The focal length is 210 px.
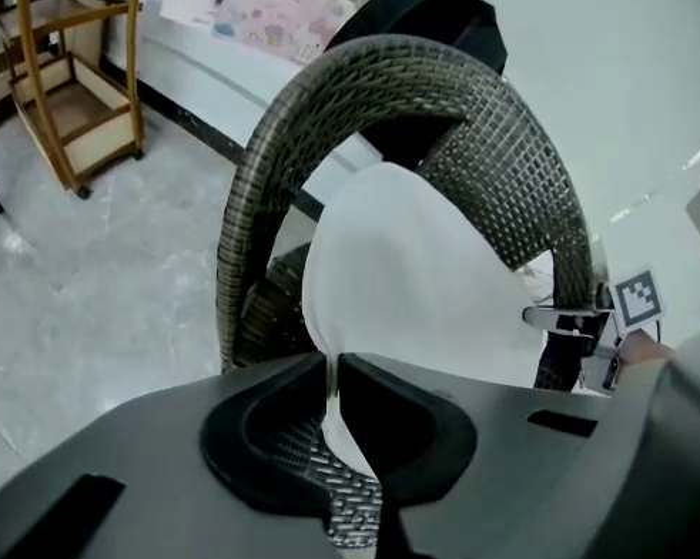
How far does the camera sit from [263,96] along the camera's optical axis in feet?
1.40

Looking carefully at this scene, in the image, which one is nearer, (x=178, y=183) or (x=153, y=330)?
(x=153, y=330)

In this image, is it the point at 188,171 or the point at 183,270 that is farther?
the point at 188,171

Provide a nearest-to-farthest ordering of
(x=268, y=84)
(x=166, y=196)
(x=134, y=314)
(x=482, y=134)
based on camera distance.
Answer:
(x=482, y=134) < (x=134, y=314) < (x=268, y=84) < (x=166, y=196)

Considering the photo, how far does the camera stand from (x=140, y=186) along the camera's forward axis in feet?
1.35

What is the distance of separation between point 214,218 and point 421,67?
0.61m

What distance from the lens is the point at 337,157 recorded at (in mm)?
537

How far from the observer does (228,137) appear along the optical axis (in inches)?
21.41

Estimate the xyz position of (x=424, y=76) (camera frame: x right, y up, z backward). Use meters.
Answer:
(0.076, 0.187, -0.147)

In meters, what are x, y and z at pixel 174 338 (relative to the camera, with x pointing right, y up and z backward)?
(-0.384, -0.146, -0.393)

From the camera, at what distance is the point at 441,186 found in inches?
11.01

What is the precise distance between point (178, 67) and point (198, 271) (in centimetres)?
66.2

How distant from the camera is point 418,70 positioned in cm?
14.1

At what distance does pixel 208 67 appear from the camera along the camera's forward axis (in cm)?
35.9

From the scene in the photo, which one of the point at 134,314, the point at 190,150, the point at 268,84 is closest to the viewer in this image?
the point at 134,314

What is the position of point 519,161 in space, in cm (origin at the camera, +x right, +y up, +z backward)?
(25.6, 16.3, -24.9)

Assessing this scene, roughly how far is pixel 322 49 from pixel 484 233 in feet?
2.11

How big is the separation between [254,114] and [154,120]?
44.0 cm

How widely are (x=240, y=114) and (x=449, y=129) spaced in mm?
598

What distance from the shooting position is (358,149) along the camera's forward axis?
0.50 meters

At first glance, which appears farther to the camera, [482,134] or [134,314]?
[134,314]

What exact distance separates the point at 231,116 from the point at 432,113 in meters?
0.62

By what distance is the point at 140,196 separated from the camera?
408mm
